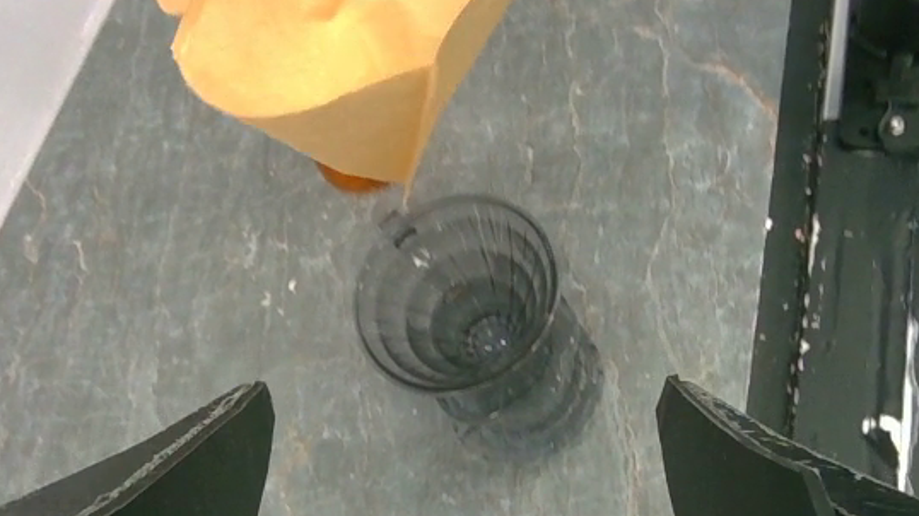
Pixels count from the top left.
The gap from the gripper tips to the tan paper coffee filter @ x=327, y=50 is around 10.9 centimetres.
